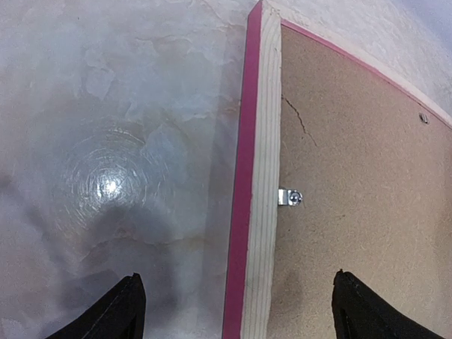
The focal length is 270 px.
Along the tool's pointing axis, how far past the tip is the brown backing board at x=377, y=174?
Approximately 8.2 centimetres.
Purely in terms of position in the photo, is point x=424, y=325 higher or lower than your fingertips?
In the photo, point x=424, y=325 appears lower than the fingertips.
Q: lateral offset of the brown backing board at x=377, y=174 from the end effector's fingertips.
About 9.9 centimetres right.
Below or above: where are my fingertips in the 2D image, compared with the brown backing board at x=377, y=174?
In the 2D image, the fingertips are below the brown backing board at x=377, y=174.
